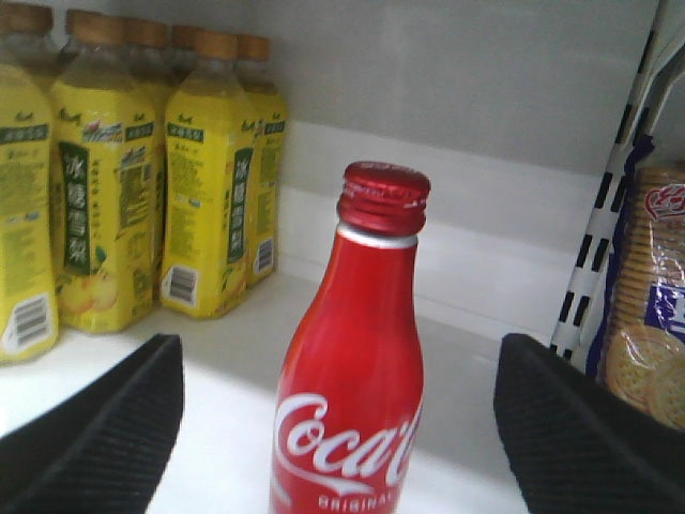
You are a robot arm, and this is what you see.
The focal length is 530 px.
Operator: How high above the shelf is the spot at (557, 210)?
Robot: Its height is 4.9 inches.
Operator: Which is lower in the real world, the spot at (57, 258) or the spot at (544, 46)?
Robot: The spot at (57, 258) is lower.
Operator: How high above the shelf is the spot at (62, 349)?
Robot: Its height is 0.0 inches.
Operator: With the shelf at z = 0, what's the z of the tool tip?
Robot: The tips are 6.1 inches up.
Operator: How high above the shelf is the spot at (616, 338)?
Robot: Its height is 2.9 inches.
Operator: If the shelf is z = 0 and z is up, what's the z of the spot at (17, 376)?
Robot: Its height is 0.0 inches.
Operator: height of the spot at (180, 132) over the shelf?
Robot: Its height is 5.9 inches.
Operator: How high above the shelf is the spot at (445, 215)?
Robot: It's 3.9 inches up.
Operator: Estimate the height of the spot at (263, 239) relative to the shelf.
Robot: Its height is 1.8 inches.
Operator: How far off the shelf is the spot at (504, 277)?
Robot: Its height is 2.2 inches.
